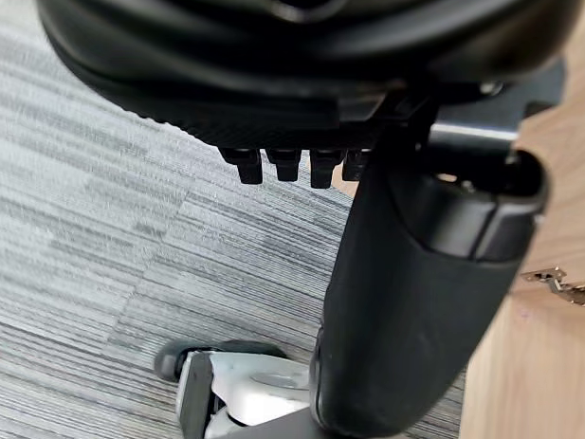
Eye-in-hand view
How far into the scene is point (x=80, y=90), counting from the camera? ~22.1 in
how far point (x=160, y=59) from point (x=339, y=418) ~3.3 in
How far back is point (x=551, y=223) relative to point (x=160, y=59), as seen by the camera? ~11.3 in
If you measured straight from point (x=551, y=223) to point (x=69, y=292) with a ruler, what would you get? ~27.1 in
